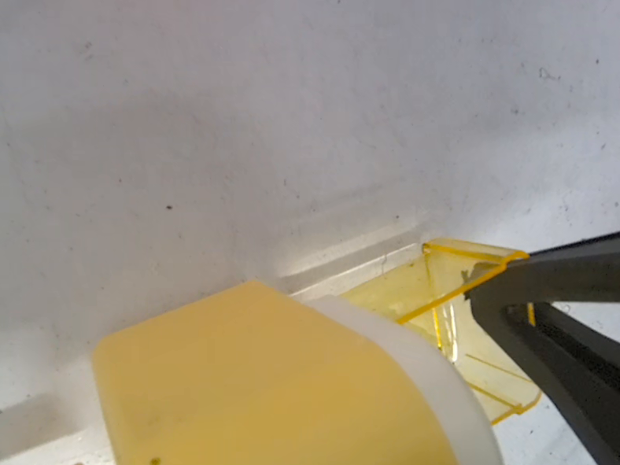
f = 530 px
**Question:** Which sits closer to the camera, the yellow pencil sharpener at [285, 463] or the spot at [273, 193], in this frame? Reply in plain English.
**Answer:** The yellow pencil sharpener at [285, 463] is in front.

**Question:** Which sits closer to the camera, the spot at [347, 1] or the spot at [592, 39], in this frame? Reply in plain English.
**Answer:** The spot at [347, 1] is in front.

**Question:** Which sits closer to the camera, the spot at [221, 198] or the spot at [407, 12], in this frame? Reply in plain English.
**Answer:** The spot at [221, 198] is in front.

